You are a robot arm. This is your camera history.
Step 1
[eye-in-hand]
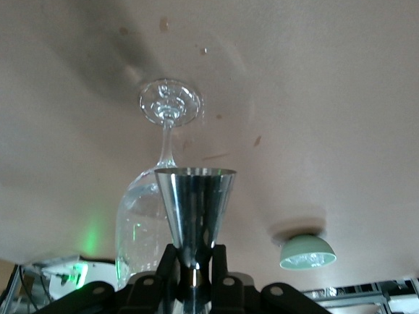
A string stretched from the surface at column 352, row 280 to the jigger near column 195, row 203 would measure 1219 millimetres.
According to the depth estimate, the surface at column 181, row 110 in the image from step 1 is 330 millimetres from the camera.
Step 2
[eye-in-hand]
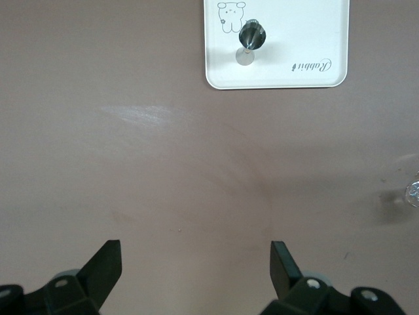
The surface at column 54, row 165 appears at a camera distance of 583 millimetres.
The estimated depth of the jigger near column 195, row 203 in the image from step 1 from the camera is 132 millimetres.
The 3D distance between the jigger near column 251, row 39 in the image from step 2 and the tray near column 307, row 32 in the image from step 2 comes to 190 millimetres.
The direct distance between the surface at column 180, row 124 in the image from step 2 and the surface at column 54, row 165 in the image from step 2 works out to 309 millimetres.
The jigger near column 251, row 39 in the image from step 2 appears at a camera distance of 437 millimetres.
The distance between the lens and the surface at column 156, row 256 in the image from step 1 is 223 millimetres.
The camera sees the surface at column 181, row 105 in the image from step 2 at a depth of 567 millimetres.
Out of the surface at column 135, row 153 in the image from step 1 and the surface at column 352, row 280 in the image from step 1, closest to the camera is the surface at column 135, row 153 in the image from step 1.
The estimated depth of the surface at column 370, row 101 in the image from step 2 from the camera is 564 millimetres.
